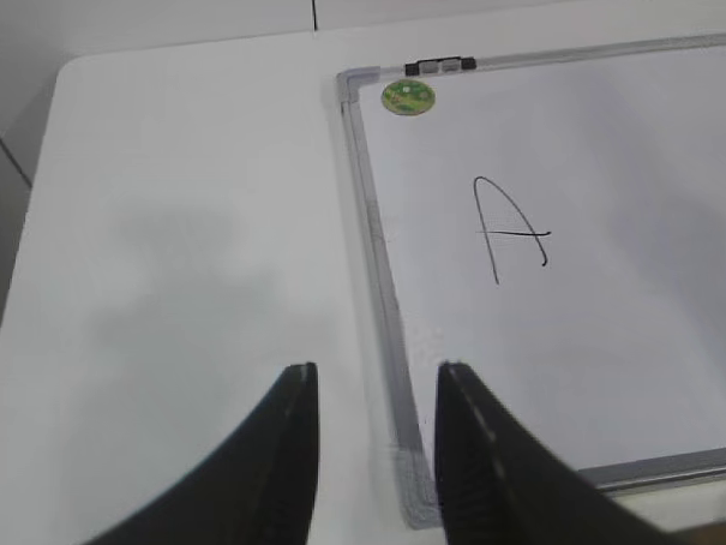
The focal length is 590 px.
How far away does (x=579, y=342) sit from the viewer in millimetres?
448

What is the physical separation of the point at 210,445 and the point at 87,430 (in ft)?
0.29

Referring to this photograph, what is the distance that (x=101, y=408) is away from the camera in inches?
16.96

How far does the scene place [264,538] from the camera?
0.216ft

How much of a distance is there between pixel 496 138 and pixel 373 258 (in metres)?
0.18

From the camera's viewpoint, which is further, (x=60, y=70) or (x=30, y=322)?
(x=60, y=70)

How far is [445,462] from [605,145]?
52.3cm

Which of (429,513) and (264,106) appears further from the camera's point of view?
(264,106)

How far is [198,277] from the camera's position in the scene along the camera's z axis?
1.611 ft

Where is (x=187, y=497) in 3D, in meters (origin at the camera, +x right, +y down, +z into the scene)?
(-0.021, 0.027, 0.073)

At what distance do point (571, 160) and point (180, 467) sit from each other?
422 mm

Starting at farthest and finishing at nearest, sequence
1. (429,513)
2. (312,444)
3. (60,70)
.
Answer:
1. (60,70)
2. (429,513)
3. (312,444)

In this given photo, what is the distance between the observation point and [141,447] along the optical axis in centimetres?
41.5

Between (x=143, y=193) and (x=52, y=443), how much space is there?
229 millimetres

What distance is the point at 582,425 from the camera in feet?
1.35

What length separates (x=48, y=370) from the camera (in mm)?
448

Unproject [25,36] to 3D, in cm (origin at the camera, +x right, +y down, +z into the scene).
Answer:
(-35.9, -25.1, 62.8)

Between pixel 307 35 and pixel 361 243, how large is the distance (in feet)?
1.00

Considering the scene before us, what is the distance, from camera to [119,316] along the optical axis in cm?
47.3

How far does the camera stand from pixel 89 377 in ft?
1.46

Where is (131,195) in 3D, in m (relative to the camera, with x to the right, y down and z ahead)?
(-0.212, -0.071, 0.544)

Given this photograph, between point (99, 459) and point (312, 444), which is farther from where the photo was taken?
point (99, 459)

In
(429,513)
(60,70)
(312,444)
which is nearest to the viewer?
(312,444)
